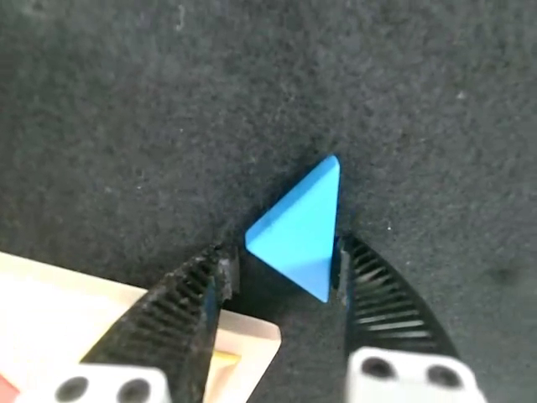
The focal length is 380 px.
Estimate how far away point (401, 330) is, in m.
0.088
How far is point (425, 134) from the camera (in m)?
0.117
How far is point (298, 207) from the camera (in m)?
0.120
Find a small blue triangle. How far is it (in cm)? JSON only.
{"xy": [291, 238], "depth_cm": 12.4}
